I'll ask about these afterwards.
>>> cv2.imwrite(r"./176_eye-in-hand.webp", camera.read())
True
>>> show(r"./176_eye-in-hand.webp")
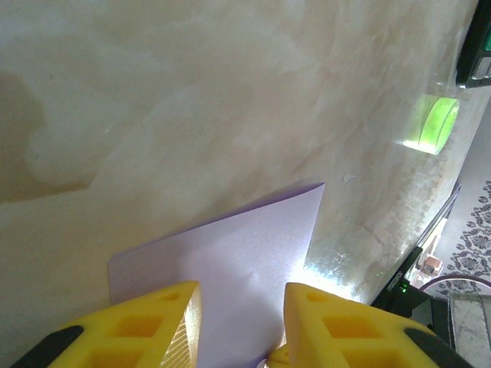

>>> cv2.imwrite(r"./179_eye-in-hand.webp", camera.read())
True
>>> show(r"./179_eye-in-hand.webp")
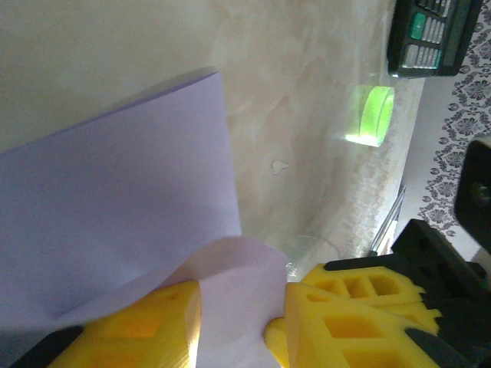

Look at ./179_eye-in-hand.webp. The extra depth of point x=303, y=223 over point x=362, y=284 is 5 centimetres.
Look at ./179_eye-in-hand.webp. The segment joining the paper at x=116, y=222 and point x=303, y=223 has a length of 13 centimetres.
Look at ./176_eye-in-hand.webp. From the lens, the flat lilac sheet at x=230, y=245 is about 11 centimetres away.
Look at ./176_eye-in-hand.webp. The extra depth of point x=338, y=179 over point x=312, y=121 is 4 centimetres.
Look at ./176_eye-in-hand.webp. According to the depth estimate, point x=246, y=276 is 13 centimetres from the camera.
